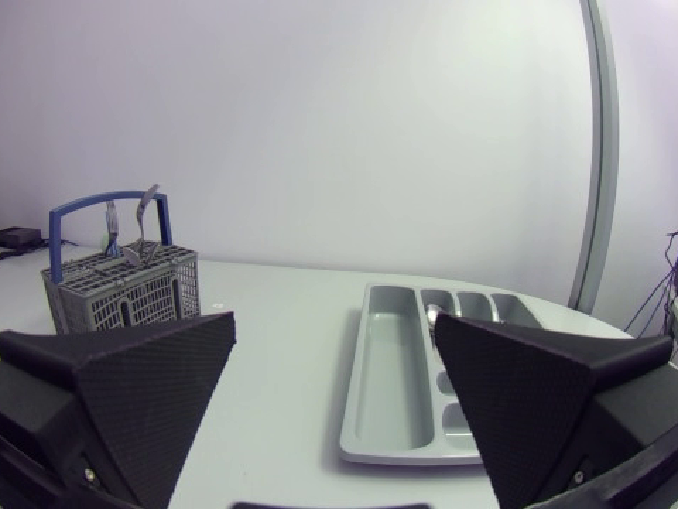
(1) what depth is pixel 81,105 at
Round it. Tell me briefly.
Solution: In this image, the depth of pixel 81,105 is roughly 28 in.
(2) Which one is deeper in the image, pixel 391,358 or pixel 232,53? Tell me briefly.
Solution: Between pixel 391,358 and pixel 232,53, the one that lies farther from the camera is pixel 232,53.
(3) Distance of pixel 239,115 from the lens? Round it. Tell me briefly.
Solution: Pixel 239,115 appears at a camera distance of 29 in.
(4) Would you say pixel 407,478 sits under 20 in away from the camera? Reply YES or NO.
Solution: YES.
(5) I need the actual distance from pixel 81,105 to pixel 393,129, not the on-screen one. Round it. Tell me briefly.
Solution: The actual distance between pixel 81,105 and pixel 393,129 is close to 39 in.
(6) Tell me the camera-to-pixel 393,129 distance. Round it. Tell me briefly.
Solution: Pixel 393,129 sits 29 in from the camera.
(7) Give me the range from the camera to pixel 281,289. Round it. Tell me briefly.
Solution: From where the picture was taken, pixel 281,289 is about 26 in away.
